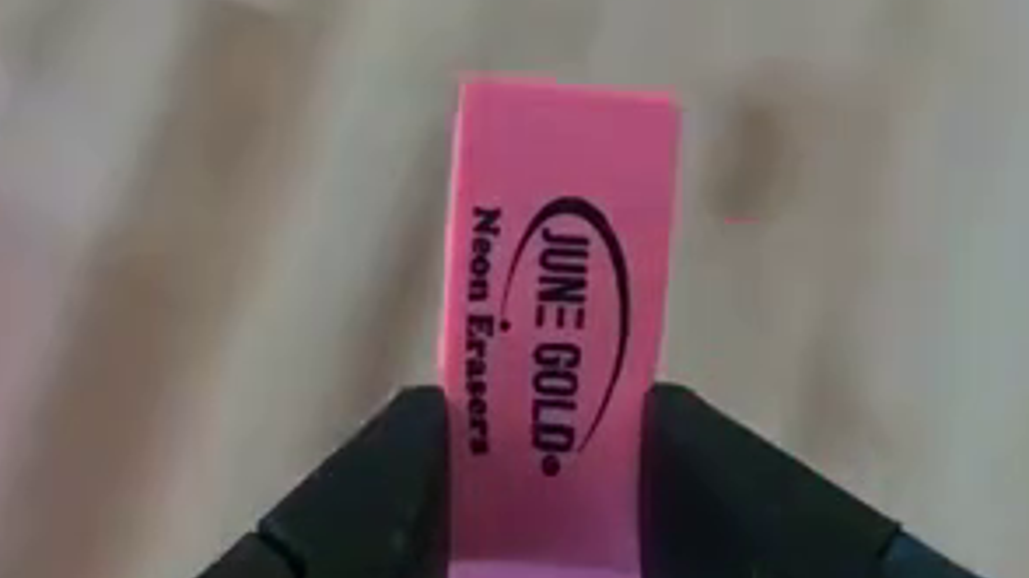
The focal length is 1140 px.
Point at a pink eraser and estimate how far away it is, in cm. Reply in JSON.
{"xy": [561, 331], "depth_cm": 10.3}
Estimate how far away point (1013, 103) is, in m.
0.28
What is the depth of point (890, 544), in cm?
7.5
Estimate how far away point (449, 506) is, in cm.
9.8
